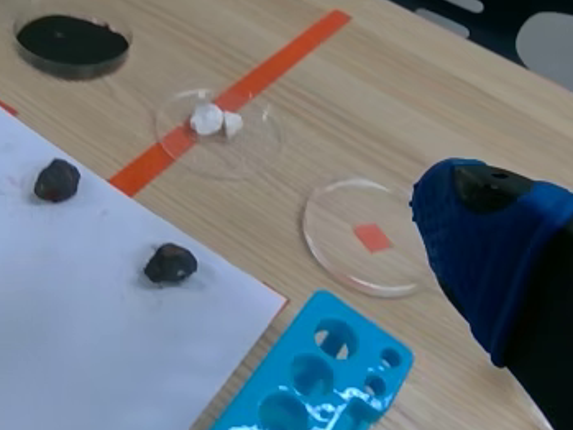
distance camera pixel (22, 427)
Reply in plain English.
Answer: The z-distance from the camera to pixel (22, 427) is 289 mm.
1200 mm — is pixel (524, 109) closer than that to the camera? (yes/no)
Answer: yes
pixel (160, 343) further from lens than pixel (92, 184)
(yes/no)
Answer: no
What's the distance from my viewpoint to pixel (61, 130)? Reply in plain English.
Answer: The distance between the lens and pixel (61, 130) is 415 mm.
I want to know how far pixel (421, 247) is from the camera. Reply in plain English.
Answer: The estimated depth of pixel (421, 247) from the camera is 432 mm.
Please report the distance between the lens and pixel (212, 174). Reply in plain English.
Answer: Pixel (212, 174) lies at roughly 425 mm from the camera.
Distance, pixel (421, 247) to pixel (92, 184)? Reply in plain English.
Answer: In the real scene, pixel (421, 247) and pixel (92, 184) are separated by 215 mm, point to point.
